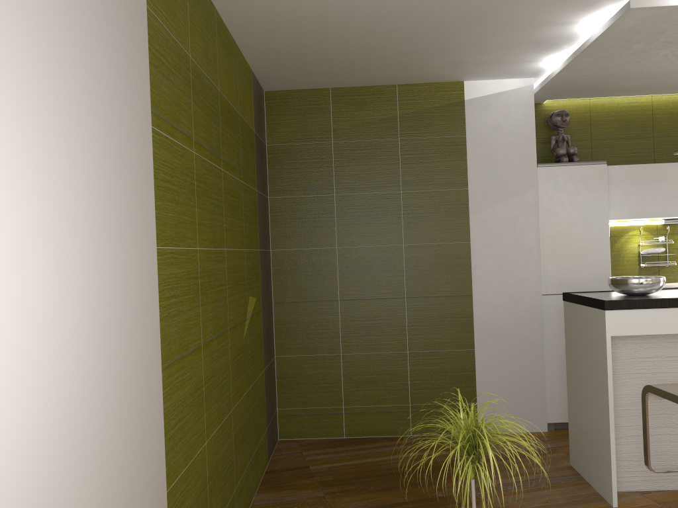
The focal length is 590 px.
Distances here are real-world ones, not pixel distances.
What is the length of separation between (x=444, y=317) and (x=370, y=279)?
0.65m

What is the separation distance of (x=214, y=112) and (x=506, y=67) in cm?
237

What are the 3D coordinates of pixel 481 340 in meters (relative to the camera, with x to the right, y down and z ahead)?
(1.11, 0.68, 4.57)

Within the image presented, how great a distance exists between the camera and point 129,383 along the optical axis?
1.73 metres

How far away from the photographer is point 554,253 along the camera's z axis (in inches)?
179

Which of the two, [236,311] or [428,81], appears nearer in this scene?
[236,311]

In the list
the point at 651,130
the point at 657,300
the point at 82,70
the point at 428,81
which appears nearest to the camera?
the point at 82,70

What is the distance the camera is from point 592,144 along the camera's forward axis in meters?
5.00

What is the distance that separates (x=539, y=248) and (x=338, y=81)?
201 centimetres

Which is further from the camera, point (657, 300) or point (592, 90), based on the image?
point (592, 90)

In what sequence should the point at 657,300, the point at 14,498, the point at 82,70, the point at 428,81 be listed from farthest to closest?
the point at 428,81 > the point at 657,300 > the point at 82,70 > the point at 14,498

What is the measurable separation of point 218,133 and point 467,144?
2277 millimetres

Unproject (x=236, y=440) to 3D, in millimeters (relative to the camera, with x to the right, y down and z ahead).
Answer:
(-545, 991, 3110)

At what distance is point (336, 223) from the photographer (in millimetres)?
4603

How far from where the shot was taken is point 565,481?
358cm

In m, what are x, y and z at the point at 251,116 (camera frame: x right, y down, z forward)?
(-0.59, -0.94, 4.01)

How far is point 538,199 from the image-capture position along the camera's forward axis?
4561 mm

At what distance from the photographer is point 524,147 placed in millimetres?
4556

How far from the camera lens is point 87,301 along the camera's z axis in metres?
1.48

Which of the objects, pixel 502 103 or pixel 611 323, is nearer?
pixel 611 323

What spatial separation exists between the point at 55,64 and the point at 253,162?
2654 millimetres

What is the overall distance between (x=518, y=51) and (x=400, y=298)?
6.46ft

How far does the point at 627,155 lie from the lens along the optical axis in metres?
4.99
